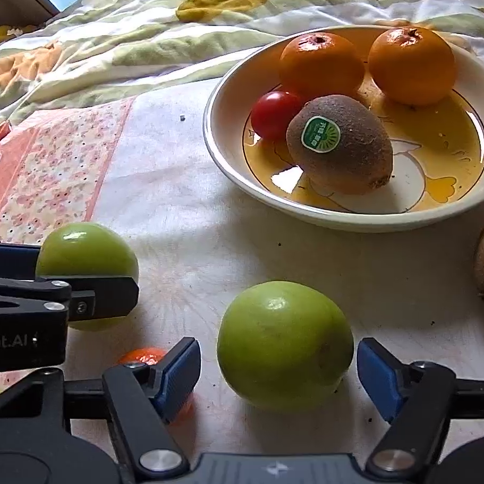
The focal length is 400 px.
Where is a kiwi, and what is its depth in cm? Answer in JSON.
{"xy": [339, 144], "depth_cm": 18.9}
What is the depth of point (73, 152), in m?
0.299
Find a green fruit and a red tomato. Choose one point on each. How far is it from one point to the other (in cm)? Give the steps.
Green fruit: pixel (286, 341), depth ≈ 12.0 cm
Red tomato: pixel (274, 110), depth ≈ 23.4 cm
Offset in the image plane ≈ 11.5 cm
Depth offset = 23.4 - 12.0 = 11.4 cm
Total distance = √(offset in the image plane² + depth offset²) = √(11.5² + 11.4²) = 16.2 cm
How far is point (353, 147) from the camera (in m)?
0.188
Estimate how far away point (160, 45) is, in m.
0.708
